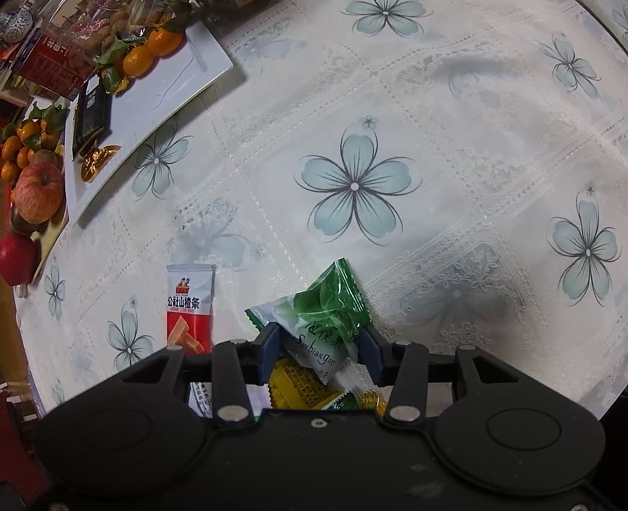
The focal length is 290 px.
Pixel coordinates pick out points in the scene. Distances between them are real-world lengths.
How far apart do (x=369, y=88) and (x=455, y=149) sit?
79 mm

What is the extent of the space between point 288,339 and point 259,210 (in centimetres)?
10.3

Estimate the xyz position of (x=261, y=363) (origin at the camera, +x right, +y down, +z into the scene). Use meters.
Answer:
(-0.021, 0.038, 0.100)

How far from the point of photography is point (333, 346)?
5.49 inches

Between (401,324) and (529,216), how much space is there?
0.380 feet

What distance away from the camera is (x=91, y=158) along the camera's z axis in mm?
250

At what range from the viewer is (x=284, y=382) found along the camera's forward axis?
162 mm

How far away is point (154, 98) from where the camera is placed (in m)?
0.239

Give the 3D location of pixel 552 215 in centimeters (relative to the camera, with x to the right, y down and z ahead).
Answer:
(16.2, -2.9, 15.6)

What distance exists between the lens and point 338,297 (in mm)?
144

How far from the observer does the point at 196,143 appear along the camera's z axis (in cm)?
22.3

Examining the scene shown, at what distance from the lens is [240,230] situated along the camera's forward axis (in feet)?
0.681

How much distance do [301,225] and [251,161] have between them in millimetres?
66

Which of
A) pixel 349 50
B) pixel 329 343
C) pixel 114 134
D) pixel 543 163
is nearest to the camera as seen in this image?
pixel 329 343

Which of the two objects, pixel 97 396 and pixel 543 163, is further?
pixel 543 163

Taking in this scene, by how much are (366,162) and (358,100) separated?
0.173 feet

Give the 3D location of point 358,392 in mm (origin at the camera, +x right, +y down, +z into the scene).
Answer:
(25, 90, 180)

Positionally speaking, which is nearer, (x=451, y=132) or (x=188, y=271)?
(x=451, y=132)

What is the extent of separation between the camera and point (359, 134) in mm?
192

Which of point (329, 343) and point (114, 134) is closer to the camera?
point (329, 343)

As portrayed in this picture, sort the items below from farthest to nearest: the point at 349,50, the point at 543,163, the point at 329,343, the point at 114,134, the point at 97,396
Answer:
the point at 114,134, the point at 349,50, the point at 543,163, the point at 329,343, the point at 97,396

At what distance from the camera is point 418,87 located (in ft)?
0.603

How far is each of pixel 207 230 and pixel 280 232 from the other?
6.2 cm
